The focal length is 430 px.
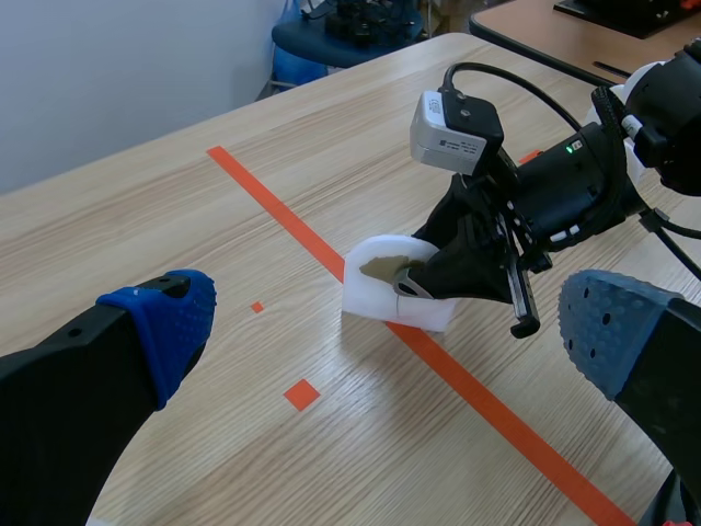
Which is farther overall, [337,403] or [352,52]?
[352,52]

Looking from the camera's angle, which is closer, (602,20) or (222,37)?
(602,20)

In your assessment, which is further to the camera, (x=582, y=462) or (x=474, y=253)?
(x=582, y=462)

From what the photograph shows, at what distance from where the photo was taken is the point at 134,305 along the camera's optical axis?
3.56 inches

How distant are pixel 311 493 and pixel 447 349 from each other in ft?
0.495

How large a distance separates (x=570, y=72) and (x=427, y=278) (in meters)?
0.605

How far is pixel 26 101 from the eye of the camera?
0.866m

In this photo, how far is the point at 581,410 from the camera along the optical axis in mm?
321

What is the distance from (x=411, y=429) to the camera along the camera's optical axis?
0.309 metres

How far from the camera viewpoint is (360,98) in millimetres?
612

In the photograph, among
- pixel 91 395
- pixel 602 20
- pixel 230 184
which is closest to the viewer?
pixel 91 395

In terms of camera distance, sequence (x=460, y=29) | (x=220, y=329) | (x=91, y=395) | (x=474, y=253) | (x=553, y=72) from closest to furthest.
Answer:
(x=91, y=395), (x=474, y=253), (x=220, y=329), (x=553, y=72), (x=460, y=29)

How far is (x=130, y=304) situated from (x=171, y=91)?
1.375 m

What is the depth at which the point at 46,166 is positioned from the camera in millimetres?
939

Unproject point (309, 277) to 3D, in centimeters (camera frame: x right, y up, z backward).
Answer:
(-4.1, -0.6, -39.7)

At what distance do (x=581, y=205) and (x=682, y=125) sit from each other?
5.7 cm

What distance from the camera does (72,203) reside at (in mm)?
453

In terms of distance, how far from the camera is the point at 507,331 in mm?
365

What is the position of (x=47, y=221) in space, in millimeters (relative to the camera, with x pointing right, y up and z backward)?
(-312, 51, -433)

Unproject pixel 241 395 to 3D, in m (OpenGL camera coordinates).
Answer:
(-0.085, -0.093, -0.322)

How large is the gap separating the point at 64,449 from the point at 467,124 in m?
0.221

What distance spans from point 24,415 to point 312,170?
45.8cm

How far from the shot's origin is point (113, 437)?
0.277ft
